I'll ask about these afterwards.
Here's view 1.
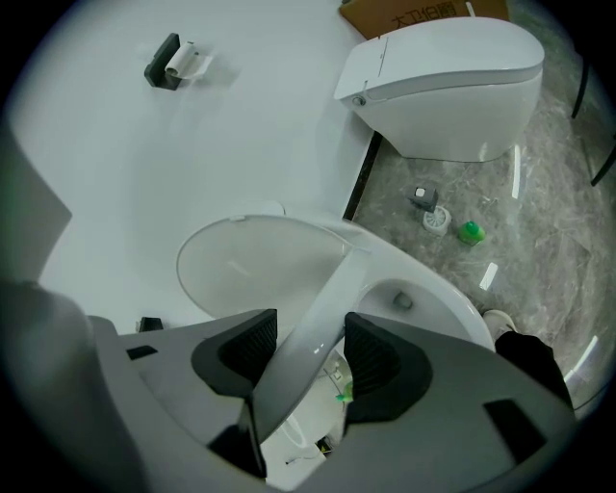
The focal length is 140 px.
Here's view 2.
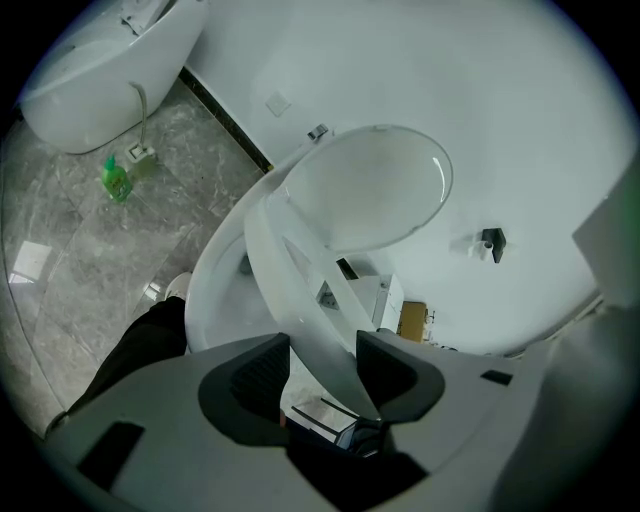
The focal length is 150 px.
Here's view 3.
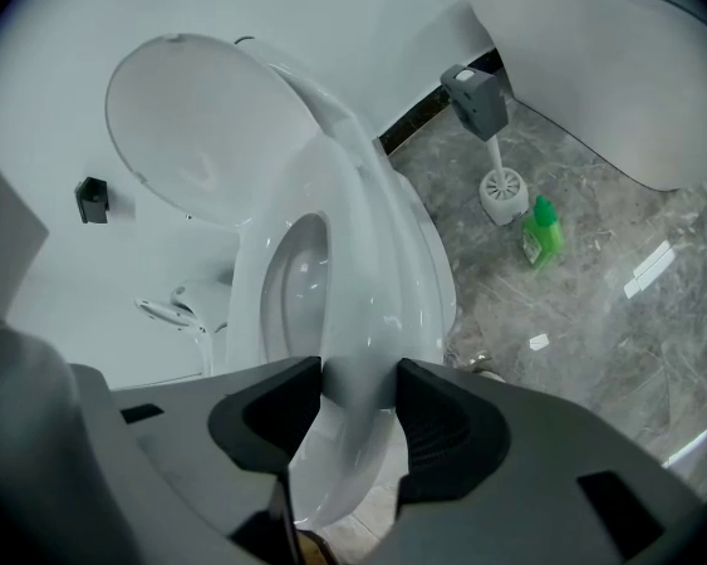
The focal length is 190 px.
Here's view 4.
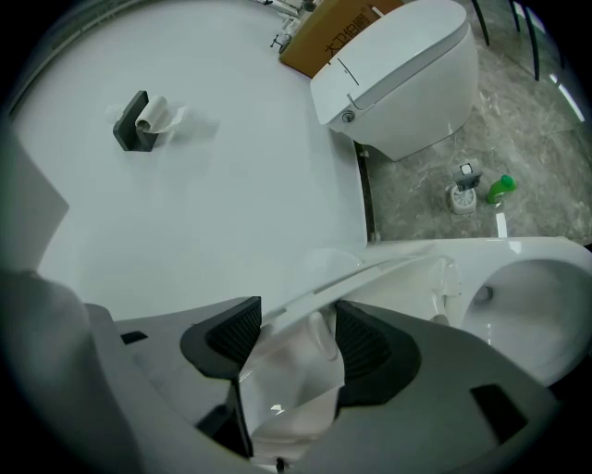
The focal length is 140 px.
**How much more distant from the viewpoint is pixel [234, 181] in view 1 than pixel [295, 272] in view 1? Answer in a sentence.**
Depth-wise, pixel [234, 181] in view 1 exceeds pixel [295, 272] in view 1 by 11.4 cm.

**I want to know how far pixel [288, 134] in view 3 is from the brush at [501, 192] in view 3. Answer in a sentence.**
The brush at [501, 192] in view 3 lies at a distance from pixel [288, 134] in view 3 of about 44.0 cm.

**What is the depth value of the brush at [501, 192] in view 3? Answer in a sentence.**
The range from the camera to the brush at [501, 192] in view 3 is 32.3 cm.

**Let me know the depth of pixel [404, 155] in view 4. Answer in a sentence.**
The depth of pixel [404, 155] in view 4 is 55.2 cm.

